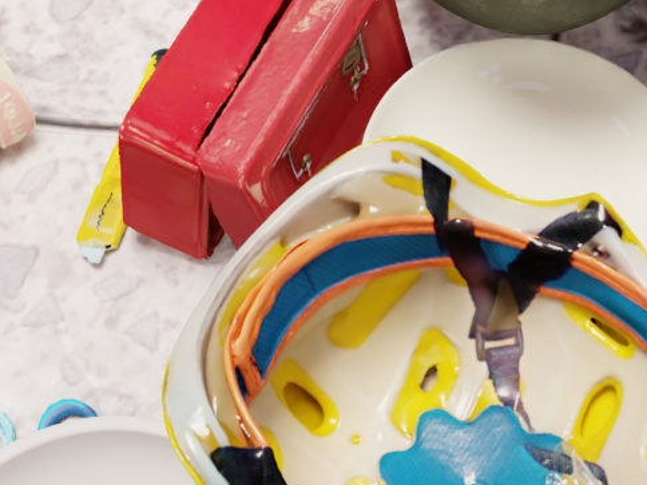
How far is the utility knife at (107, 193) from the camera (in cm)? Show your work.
Opposite edges: (166, 49), (85, 260)
Real size across the view: about 13.3 cm
Apparent size = sqrt((166 - 85)^2 + (260 - 49)^2) = 226 px
Focal length: about 1230 px
Distance from the camera = focal length * real size / apparent size = 1230 * 13.3 / 226 = 72.4 cm
